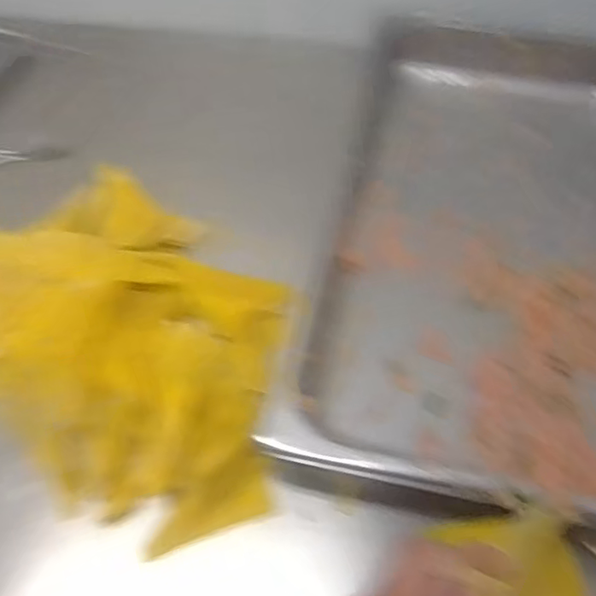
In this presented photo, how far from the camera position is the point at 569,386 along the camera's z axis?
0.426m

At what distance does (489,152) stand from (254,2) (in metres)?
0.389

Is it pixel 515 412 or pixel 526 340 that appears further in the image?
pixel 526 340

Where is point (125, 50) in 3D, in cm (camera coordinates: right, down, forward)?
(-23.8, -34.3, 81.0)

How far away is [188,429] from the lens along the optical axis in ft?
1.285

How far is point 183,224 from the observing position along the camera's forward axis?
1.792 feet

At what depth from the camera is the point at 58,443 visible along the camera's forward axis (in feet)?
1.300

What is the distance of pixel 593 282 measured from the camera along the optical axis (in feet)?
1.664

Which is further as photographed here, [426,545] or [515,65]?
[515,65]

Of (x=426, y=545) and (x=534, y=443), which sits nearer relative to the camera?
(x=426, y=545)

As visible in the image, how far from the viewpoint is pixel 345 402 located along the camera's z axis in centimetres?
45.4

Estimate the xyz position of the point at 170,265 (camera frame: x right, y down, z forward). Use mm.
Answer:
(-105, -27, 490)

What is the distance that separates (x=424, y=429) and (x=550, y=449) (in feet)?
0.289

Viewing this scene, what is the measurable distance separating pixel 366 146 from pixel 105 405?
0.336 metres

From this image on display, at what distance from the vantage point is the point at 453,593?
283mm

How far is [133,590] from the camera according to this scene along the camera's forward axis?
0.599m

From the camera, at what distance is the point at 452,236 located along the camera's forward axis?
55.2 centimetres

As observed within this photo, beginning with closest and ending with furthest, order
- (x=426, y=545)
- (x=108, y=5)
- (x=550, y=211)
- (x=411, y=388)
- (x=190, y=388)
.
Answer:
(x=426, y=545) < (x=190, y=388) < (x=411, y=388) < (x=550, y=211) < (x=108, y=5)

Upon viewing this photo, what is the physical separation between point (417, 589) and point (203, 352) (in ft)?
0.698

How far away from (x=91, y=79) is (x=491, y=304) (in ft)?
2.063

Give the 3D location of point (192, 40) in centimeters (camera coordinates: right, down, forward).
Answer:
(-14.4, -35.6, 80.4)

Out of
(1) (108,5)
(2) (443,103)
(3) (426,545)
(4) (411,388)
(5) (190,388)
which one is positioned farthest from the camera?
(1) (108,5)

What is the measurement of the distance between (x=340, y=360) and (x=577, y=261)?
243mm
